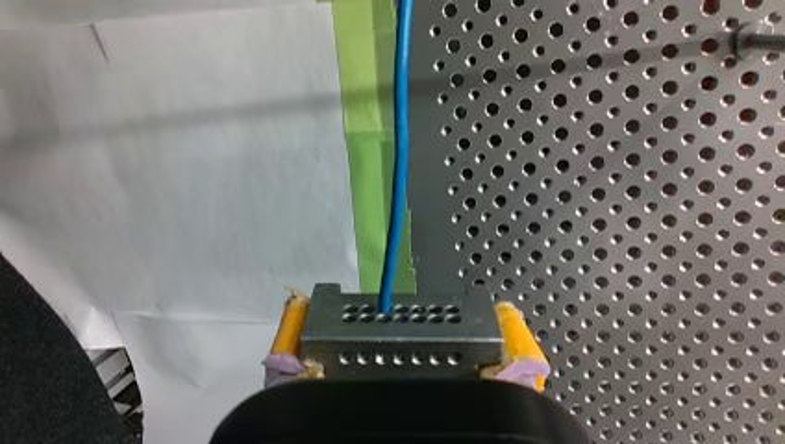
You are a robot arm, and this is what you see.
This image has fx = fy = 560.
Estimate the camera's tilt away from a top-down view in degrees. 25
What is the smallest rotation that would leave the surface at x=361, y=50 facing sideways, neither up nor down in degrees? 89
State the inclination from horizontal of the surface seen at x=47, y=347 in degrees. 90
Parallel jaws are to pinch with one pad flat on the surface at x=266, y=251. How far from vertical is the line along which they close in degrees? 7
